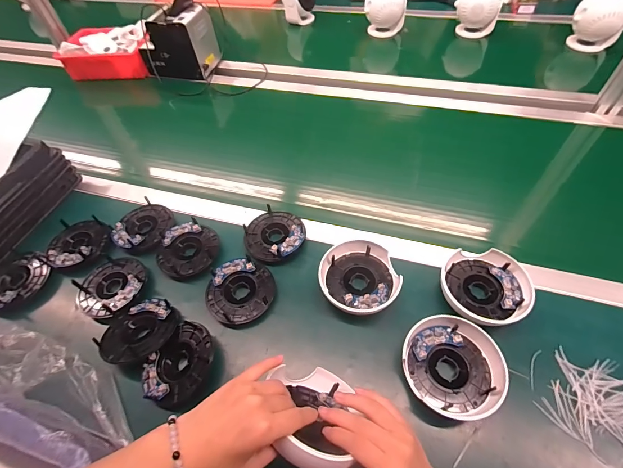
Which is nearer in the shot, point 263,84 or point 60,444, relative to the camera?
point 60,444

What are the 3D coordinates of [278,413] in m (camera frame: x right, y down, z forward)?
(-0.028, 0.155, 0.279)

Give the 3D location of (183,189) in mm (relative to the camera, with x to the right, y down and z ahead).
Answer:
(-252, -88, 631)

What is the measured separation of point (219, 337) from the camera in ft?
1.516

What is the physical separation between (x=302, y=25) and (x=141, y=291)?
103.3cm

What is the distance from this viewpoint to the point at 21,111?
0.655 meters

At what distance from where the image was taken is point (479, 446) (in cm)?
37.0

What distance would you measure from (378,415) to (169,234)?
42.4 cm

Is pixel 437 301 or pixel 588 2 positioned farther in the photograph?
pixel 588 2

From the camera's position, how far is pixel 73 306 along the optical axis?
503 mm

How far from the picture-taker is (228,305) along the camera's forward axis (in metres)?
0.476

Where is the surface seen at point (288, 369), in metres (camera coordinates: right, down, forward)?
(-0.031, 0.180, 0.428)

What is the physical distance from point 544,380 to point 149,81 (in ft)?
3.759

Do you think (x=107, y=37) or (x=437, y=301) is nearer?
(x=437, y=301)

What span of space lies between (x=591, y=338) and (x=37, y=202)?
3.024 feet

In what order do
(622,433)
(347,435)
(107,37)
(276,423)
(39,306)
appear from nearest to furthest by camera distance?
(276,423) < (347,435) < (622,433) < (39,306) < (107,37)

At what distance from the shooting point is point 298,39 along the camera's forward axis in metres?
1.135

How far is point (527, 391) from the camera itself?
15.75 inches

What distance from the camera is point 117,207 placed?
27.27 inches

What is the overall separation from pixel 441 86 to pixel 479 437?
0.873m

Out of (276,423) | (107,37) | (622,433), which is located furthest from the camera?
(107,37)

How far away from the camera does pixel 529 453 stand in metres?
0.364

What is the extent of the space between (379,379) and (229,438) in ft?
0.733
